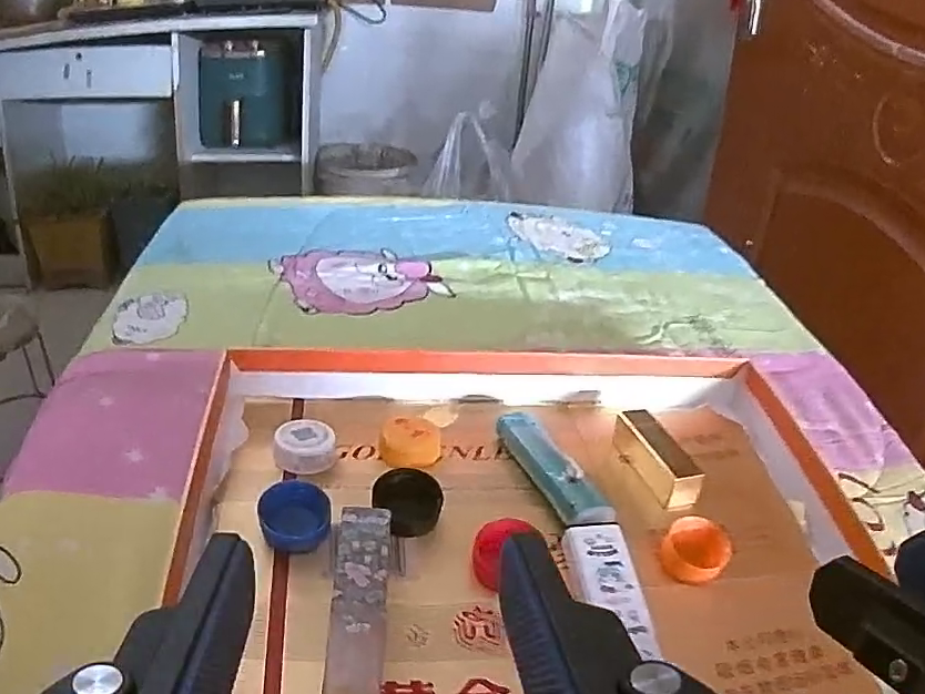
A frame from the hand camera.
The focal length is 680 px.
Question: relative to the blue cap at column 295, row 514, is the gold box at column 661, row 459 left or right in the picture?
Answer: right

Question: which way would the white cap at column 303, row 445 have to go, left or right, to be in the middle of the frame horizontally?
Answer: right

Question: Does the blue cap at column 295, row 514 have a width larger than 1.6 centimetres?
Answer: Yes.

